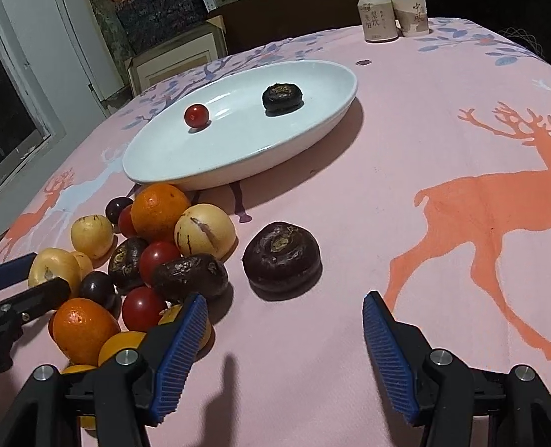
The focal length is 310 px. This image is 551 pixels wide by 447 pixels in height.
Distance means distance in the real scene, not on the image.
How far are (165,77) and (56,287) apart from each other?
1.60 metres

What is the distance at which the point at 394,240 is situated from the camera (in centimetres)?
16.2

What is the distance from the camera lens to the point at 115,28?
4.519ft

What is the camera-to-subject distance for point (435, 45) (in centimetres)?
37.9

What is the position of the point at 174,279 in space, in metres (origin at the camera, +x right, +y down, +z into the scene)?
(-0.051, 0.029, 0.148)

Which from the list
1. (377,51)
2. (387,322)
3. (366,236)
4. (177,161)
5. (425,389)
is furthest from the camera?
(377,51)

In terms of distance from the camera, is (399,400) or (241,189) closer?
(399,400)

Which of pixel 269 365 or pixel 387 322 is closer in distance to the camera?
pixel 387 322

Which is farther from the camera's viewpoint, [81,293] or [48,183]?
[48,183]

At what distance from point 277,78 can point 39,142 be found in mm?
1453

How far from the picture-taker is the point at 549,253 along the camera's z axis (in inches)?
4.53

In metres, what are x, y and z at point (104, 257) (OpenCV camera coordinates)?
(-0.153, 0.030, 0.243)

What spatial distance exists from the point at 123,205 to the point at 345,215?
0.642 ft

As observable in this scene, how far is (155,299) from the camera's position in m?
0.16

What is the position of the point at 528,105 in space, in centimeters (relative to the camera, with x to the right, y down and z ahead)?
(24.3, -11.4, 20.3)

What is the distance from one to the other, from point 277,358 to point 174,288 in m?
0.06

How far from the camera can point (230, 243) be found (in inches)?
7.57

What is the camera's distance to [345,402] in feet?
0.36

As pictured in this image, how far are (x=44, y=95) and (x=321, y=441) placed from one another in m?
1.68

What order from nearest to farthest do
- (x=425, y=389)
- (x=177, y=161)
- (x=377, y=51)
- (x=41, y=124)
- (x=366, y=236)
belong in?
(x=425, y=389) < (x=366, y=236) < (x=177, y=161) < (x=377, y=51) < (x=41, y=124)

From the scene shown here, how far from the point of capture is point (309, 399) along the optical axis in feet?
0.38

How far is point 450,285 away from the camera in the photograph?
5.11 inches

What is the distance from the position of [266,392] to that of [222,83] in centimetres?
39.0
